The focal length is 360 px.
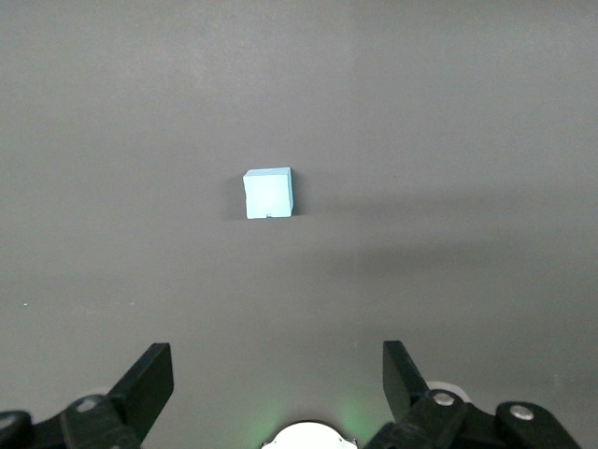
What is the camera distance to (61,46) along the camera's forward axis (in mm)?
496

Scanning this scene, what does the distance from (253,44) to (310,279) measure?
1.173 ft

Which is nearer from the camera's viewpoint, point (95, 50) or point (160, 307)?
point (95, 50)

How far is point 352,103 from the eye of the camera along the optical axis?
0.51 meters

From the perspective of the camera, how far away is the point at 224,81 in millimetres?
506

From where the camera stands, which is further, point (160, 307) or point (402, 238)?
point (160, 307)

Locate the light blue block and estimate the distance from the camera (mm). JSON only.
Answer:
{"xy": [268, 194], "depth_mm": 490}

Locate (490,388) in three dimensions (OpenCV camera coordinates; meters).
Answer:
(0.339, 0.289, 0.648)

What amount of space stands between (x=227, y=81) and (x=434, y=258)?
0.41 meters

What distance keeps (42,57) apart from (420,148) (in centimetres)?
54.8

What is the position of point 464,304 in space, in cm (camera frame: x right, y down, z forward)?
(27.1, 12.6, 59.9)

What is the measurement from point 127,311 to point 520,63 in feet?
2.34

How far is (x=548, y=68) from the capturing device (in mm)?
490

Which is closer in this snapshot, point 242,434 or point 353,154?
point 353,154

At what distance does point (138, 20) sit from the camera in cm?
48.5

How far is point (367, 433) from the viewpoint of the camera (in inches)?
26.97

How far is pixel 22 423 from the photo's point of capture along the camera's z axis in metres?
0.10

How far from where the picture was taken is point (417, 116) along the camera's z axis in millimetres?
513
